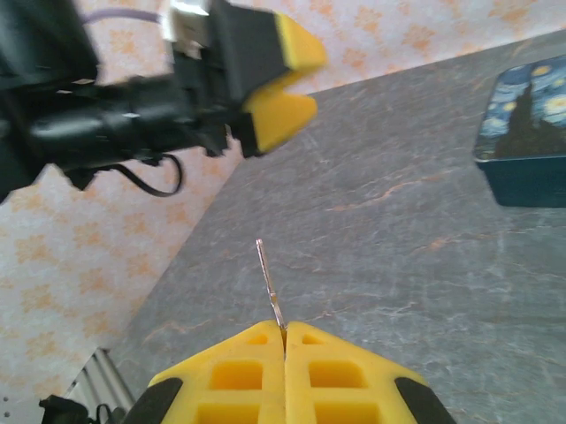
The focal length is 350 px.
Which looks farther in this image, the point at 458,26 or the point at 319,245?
the point at 458,26

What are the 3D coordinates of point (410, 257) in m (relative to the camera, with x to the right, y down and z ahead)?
(0.139, 0.054, 0.387)

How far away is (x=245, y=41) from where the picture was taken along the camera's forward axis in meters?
0.195

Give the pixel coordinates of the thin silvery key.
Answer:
(269, 284)

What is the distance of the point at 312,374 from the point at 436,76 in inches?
23.44

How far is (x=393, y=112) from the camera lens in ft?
1.871

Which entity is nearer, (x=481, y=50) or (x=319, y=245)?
(x=319, y=245)

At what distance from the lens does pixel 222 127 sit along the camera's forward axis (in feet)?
0.738

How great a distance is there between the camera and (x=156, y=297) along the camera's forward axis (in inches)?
27.34

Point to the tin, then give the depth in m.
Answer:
(526, 132), 0.302 m

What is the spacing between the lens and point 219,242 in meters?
0.666

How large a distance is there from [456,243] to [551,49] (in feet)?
0.984

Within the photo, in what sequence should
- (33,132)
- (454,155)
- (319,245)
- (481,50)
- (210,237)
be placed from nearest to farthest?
(33,132) < (454,155) < (319,245) < (481,50) < (210,237)

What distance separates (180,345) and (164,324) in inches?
3.40

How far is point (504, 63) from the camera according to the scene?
479mm

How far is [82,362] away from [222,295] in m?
0.386

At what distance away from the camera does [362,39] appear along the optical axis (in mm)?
655

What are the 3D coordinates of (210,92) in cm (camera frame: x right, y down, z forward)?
(-4.5, -6.9, 20.3)

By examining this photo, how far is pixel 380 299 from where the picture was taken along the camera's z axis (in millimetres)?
379
